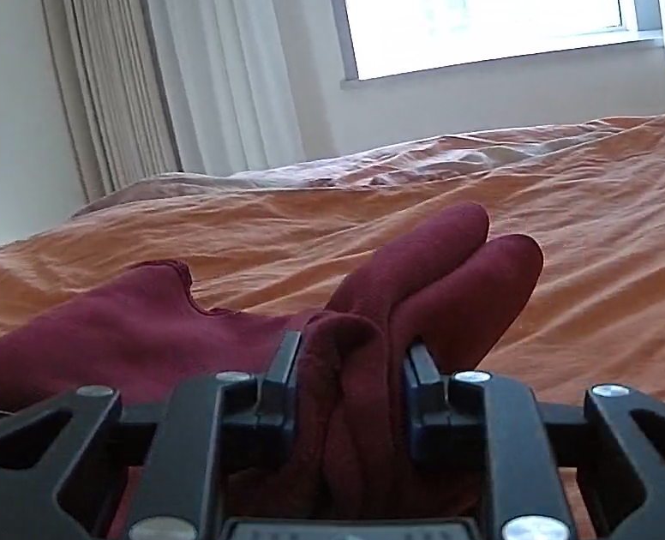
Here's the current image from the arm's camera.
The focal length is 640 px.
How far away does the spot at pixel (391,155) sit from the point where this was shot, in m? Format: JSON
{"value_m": 1.50}
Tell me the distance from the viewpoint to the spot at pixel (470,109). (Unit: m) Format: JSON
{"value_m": 2.66}
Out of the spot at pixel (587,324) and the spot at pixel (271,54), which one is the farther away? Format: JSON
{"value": "spot at pixel (271,54)"}
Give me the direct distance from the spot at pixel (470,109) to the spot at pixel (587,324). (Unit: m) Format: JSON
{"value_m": 2.40}
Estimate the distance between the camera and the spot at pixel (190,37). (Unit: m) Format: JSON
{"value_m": 2.68}
